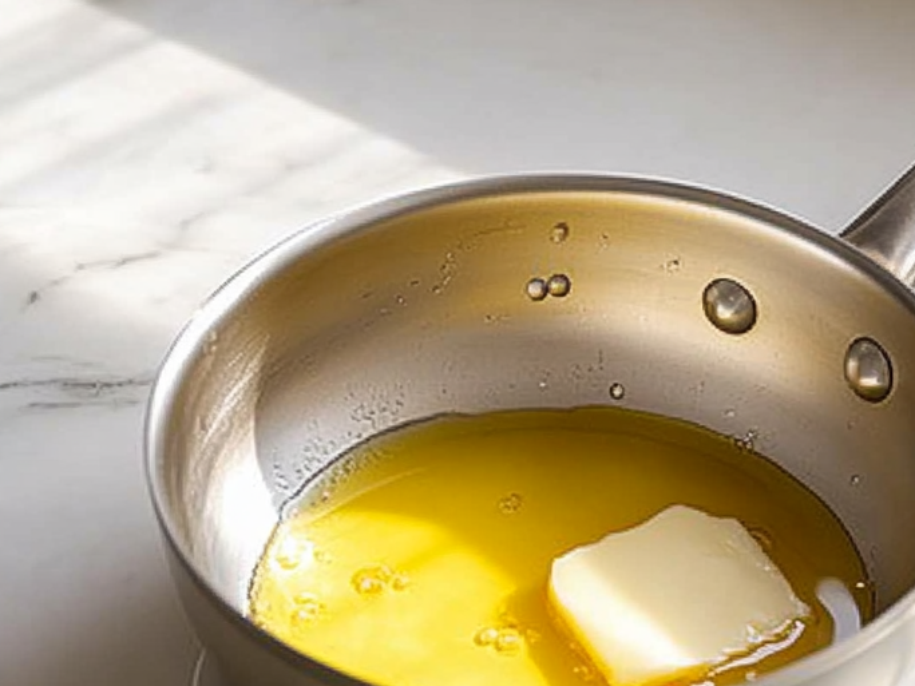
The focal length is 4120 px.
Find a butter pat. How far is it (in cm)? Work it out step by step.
Pixel: (670, 597)
Edges: (553, 607), (791, 589)
Size in pixels = sqrt((791 - 553)**2 + (607 - 589)**2) = 239 px
Actual size ~ 4.5 cm
Depth = focal length * actual size / size in pixels = 4120 * 4.5 / 239 = 77.6 cm
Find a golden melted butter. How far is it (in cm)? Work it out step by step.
Pixel: (492, 543)
Edges: (256, 575), (838, 522)
Size in pixels = sqrt((838 - 256)**2 + (575 - 522)**2) = 584 px
Actual size ~ 11.3 cm
Depth = focal length * actual size / size in pixels = 4120 * 11.3 / 584 = 79.7 cm
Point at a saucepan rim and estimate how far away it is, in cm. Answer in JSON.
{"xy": [538, 187], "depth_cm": 82.5}
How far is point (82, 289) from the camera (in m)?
0.882
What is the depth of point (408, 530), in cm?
79.3
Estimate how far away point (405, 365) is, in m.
0.838
